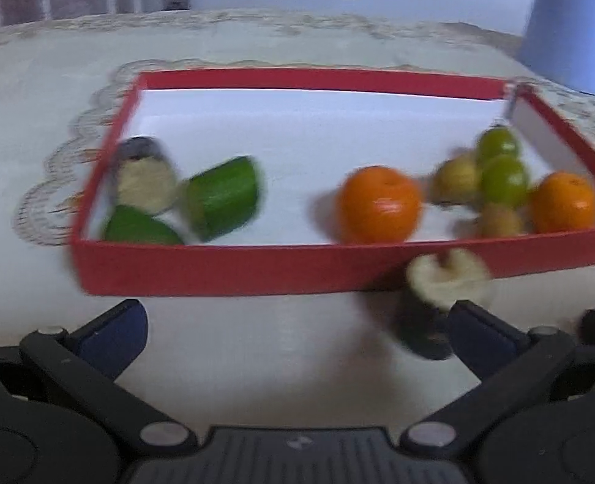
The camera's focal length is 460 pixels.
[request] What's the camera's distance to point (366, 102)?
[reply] ~33.7 cm
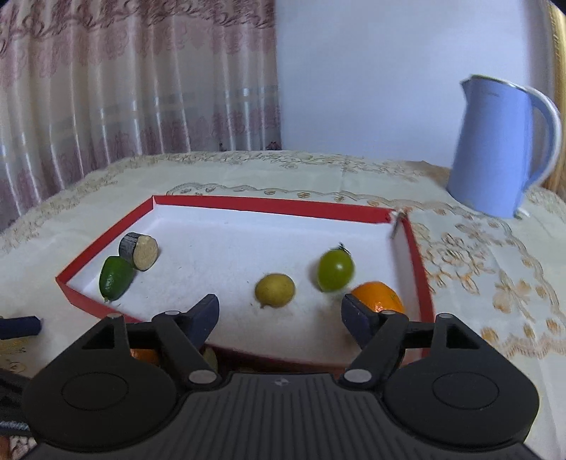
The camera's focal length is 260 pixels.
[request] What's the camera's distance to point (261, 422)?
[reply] ~4.2 cm
